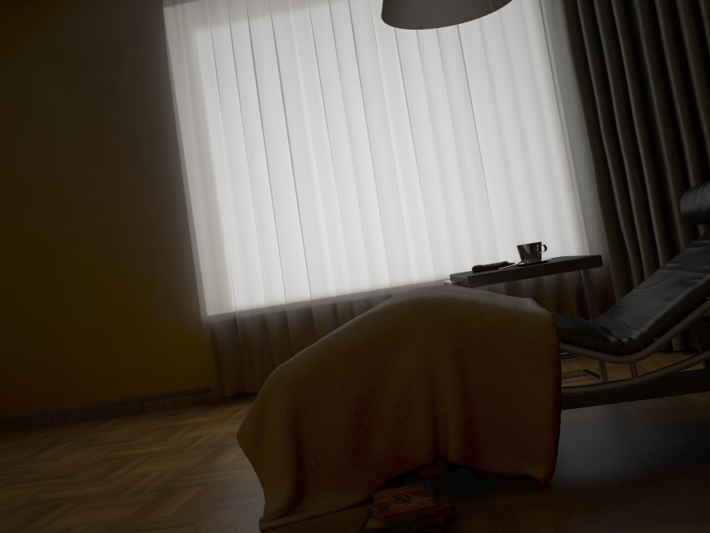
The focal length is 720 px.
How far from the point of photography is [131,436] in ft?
11.4

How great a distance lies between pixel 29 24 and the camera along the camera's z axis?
418cm

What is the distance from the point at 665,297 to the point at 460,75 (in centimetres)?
204

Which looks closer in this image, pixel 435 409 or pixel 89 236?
pixel 435 409

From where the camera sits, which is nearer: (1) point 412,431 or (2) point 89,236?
(1) point 412,431

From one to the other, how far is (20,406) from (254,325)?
1.50m

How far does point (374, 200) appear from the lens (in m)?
3.82

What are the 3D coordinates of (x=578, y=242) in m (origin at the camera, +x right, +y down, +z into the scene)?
(1.14, -0.12, 3.67)

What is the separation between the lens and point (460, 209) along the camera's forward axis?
3755mm

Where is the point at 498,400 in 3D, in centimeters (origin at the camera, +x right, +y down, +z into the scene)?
(37, 34, 190)

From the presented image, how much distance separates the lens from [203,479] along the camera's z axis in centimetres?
248

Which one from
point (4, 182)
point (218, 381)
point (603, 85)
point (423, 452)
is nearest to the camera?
point (423, 452)

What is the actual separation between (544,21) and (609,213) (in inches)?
40.8

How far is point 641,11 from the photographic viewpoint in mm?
3182

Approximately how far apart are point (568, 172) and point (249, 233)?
1.71 metres

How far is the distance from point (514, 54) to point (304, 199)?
133 centimetres

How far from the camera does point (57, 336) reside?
13.7 ft

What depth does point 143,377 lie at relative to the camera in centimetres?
411

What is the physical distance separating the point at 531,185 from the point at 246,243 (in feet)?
5.02

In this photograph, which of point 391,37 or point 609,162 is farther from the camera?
point 391,37

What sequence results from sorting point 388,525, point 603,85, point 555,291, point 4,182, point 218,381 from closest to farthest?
point 388,525 → point 603,85 → point 555,291 → point 218,381 → point 4,182

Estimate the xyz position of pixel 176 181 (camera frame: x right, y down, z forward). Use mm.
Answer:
(-1003, -480, 4057)

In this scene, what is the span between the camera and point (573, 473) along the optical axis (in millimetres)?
1916
